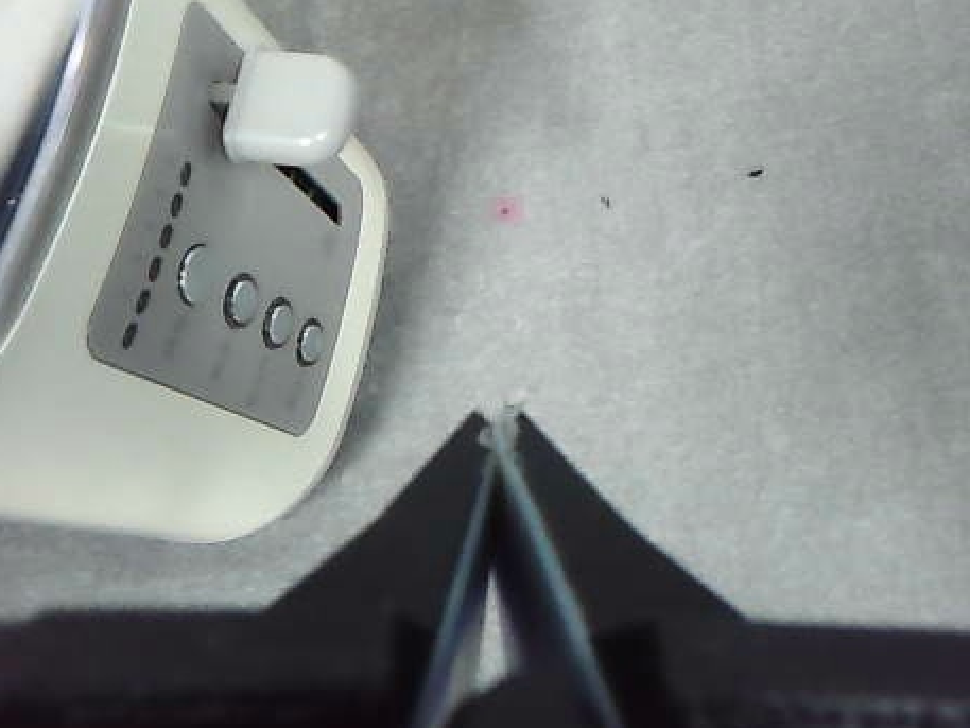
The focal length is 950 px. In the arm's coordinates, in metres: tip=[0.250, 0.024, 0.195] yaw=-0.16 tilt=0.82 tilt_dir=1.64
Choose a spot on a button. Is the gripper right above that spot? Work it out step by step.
Button: pixel (279, 323)
Going straight down, the gripper lands at: (648, 565)
Gap right in the picture ≈ -0.089 m
Gap up in the picture ≈ 0.056 m
Picture right, in the arm's axes = (cos(yaw), sin(yaw)) = (cos(-0.16), sin(-0.16)) = (0.987, -0.159)
Picture up, in the arm's axes = (-sin(yaw), cos(yaw)) = (0.159, 0.987)
Move = gap right · picture right + gap up · picture up = -0.089 · (0.987, -0.159) + 0.056 · (0.159, 0.987) = (-0.079, 0.069) m
Goal = tip + move = (0.250, 0.024) + (-0.079, 0.069) = (0.171, 0.093) m
Distance to move = √((-0.079)² + 0.069²) = 0.105 m
Lined up (within 0.02 m)? 0.105 ≥ 0.02, so no
